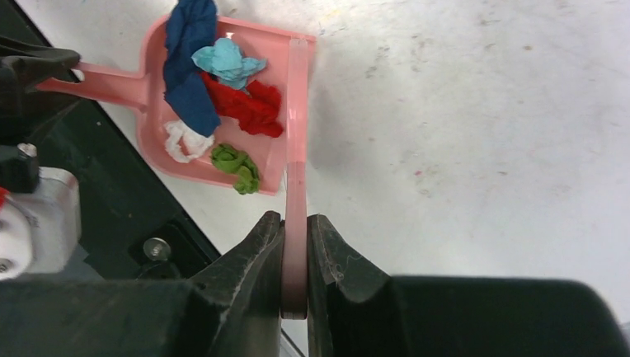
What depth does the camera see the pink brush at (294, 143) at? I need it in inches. 6.3
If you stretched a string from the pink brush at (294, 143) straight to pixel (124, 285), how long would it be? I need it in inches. 5.2
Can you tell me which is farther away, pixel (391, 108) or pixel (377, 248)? pixel (377, 248)
